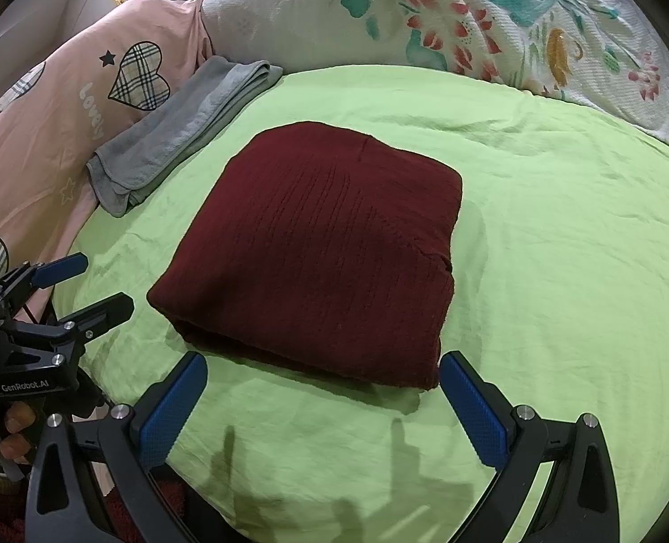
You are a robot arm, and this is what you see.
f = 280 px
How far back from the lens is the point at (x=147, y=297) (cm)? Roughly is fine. 18 cm.
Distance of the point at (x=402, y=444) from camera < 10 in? Yes.
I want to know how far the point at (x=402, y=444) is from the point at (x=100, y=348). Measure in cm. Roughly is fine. 34 cm.
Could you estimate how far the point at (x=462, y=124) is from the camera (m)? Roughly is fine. 0.32 m.
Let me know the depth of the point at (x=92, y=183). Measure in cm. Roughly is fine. 43 cm.
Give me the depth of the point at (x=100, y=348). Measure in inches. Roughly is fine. 9 in.
